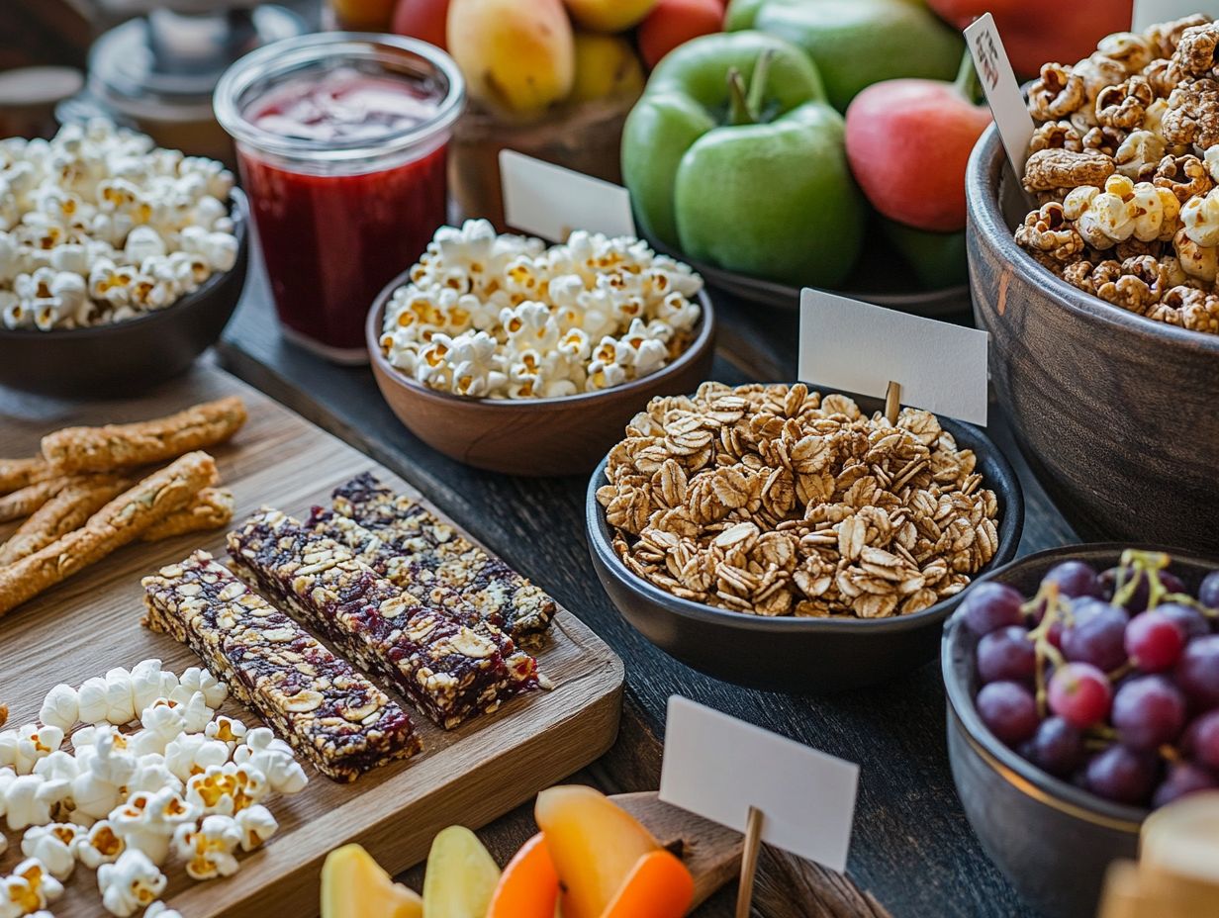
Judging by the image, how wide do you think the breadstick at pixel 142,438 is?
1.4 cm

the glass jar, width
7.6 cm

How much does the glass jar measure along its longest side?
11.9 cm

